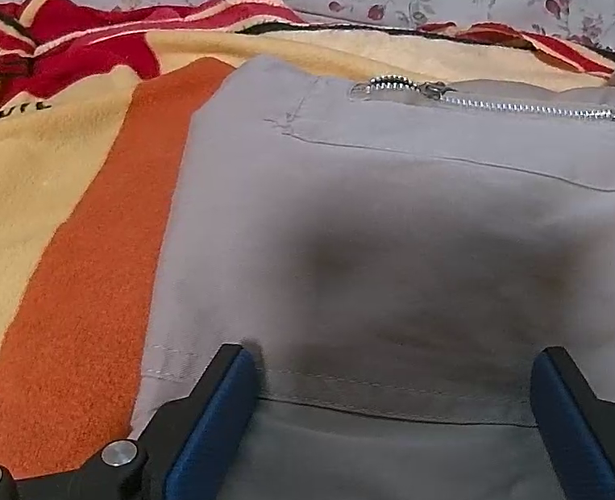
Question: Say which is nearer to the lens: pixel x=495, y=14 or pixel x=3, y=416. Format: JSON
Answer: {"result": "pixel x=3, y=416"}

Question: What's the camera depth reading for pixel x=606, y=2? Measure in metres. Format: JSON
Answer: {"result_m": 0.210}

Question: Is pixel x=284, y=304 nearer to the point the photo was taken from than pixel x=51, y=140? Format: JSON
Answer: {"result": true}

Question: Give me the range from the camera to pixel x=497, y=454. Measure in metres. Format: JSON
Answer: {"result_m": 0.095}

Question: How far is pixel x=499, y=353 from me, looking through this camera? Measure in metres. Format: JSON
Answer: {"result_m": 0.109}

